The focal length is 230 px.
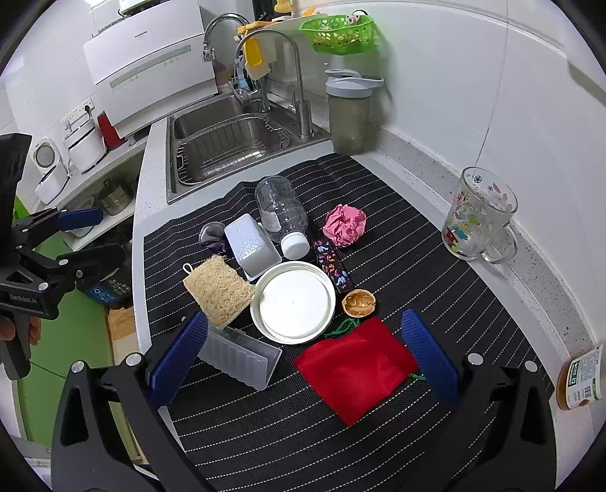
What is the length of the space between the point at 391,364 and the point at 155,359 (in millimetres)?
210

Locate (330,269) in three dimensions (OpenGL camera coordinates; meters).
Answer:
(0.032, -0.028, -0.269)

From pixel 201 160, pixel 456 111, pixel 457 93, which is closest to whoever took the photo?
pixel 457 93

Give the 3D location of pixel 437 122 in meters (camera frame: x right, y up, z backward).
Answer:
(0.220, 0.201, -0.297)

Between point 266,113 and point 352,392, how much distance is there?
75.4 cm

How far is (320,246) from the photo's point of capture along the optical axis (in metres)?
0.290

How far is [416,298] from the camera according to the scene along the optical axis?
0.258 meters

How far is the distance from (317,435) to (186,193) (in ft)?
1.501

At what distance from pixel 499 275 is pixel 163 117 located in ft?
4.289

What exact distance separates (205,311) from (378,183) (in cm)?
34.0

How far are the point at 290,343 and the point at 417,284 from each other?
172 mm

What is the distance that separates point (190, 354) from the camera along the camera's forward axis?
84mm

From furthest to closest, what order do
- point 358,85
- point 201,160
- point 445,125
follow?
point 201,160
point 358,85
point 445,125

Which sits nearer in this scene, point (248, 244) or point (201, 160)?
point (248, 244)

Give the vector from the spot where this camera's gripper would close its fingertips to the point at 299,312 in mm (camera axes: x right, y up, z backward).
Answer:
(-5, -37, -118)

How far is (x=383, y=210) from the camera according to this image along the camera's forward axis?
348 millimetres

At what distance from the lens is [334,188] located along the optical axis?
388 mm

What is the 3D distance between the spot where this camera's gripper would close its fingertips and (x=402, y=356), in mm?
134

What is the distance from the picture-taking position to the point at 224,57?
842 mm

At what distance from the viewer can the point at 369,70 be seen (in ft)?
1.173

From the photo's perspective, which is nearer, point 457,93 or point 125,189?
point 457,93

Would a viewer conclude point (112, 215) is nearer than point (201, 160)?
No

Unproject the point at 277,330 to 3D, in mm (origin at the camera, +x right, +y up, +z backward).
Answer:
(-27, -93, -240)

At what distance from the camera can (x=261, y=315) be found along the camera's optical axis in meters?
0.253

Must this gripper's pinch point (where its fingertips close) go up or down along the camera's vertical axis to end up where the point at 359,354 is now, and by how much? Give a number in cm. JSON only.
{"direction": "down", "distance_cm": 7.3}

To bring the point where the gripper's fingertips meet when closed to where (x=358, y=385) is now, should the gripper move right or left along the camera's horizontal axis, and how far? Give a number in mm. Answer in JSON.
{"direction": "right", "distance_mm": 54}

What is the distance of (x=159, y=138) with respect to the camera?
671mm
